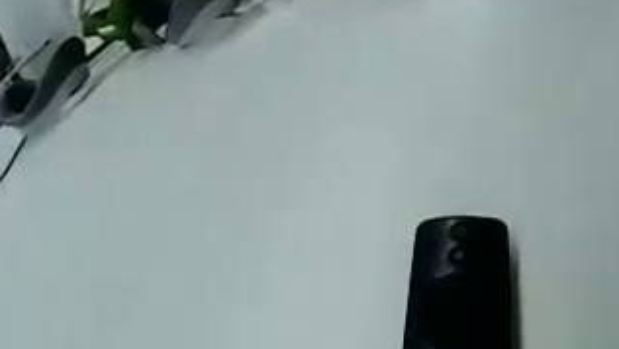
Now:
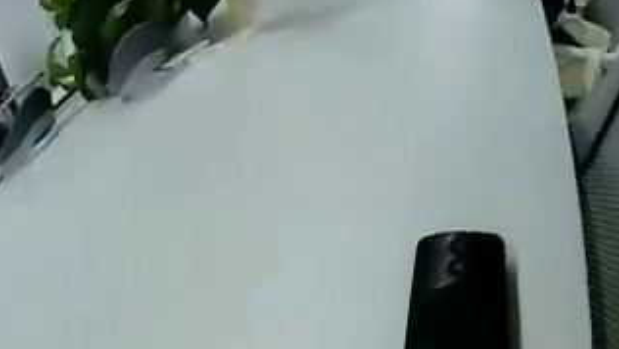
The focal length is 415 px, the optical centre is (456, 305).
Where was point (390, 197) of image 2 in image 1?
[606, 177]
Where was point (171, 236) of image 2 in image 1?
[339, 199]
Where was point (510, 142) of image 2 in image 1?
out of view
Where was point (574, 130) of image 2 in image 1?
out of view
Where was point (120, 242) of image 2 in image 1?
[251, 204]
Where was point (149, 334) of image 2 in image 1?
[350, 323]
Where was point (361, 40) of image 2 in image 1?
[476, 0]
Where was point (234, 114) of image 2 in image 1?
[363, 64]
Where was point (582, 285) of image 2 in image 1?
out of view
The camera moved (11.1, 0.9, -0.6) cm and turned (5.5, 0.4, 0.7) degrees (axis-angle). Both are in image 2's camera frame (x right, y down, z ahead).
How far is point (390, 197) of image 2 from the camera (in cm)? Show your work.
Match in image 1: (606, 177)
Lens distortion: too large to triangulate
Depth by eye ≈ 21.1 cm
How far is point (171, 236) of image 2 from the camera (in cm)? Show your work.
Match in image 1: (339, 199)
Lens distortion: too large to triangulate
Depth by eye ≈ 20.3 cm
